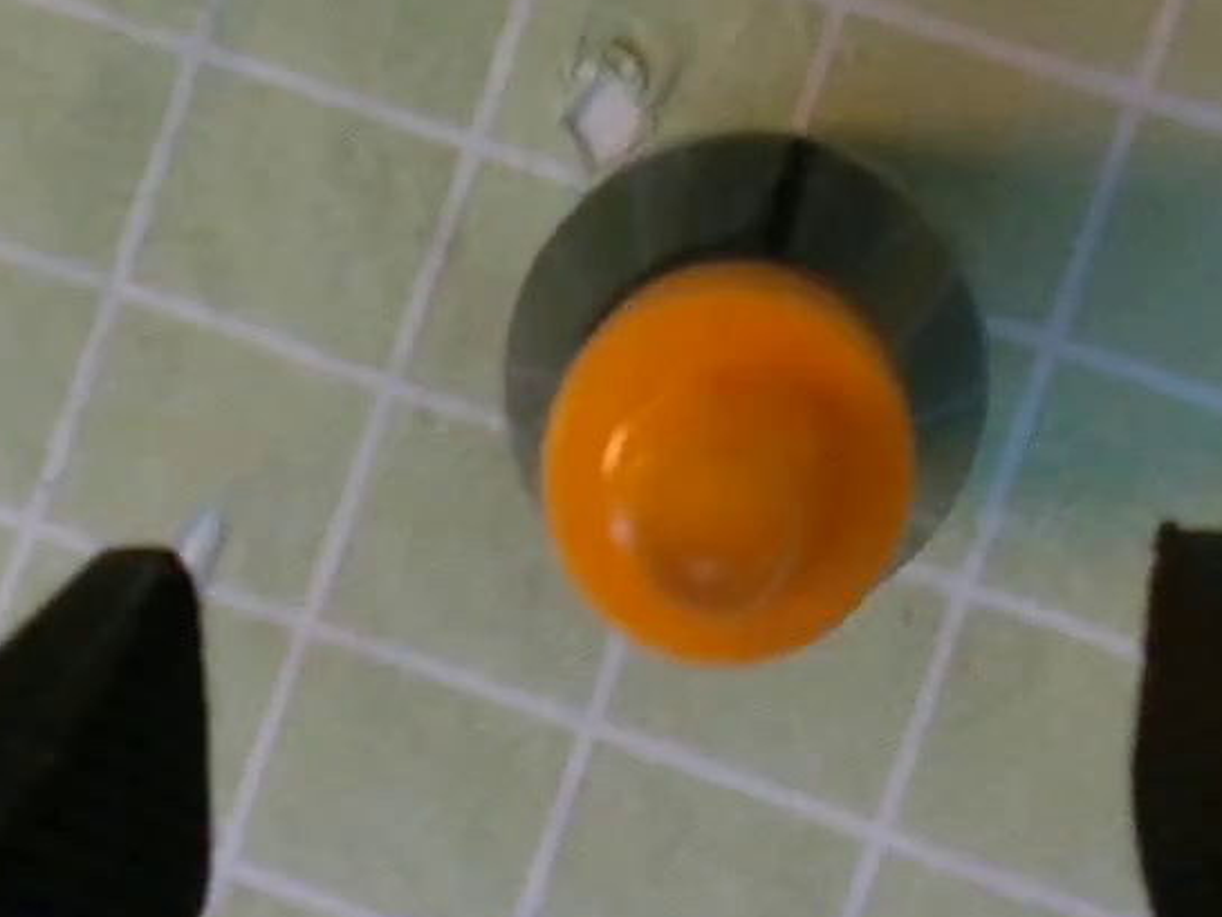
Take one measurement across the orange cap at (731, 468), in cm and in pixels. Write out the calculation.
Actual size ≈ 3.7 cm
Edge pixels: (594, 331), (864, 600)
Size in pixels = √((864 − 594)² + (600 − 331)²) = 381 px
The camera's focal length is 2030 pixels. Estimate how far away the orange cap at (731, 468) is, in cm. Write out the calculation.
Depth = focal length × actual size ÷ size in pixels = 2030 × 3.7 ÷ 381 = 19.7 cm
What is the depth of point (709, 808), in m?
0.32
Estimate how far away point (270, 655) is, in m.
0.33
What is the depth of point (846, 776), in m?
0.32
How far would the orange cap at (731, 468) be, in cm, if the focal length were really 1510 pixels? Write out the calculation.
Depth = focal length × actual size ÷ size in pixels = 1510 × 3.7 ÷ 381 = 14.7 cm
